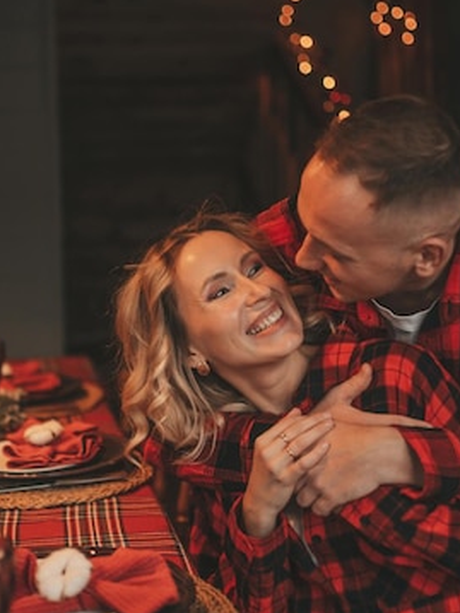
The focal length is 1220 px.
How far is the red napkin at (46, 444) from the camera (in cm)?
198.4
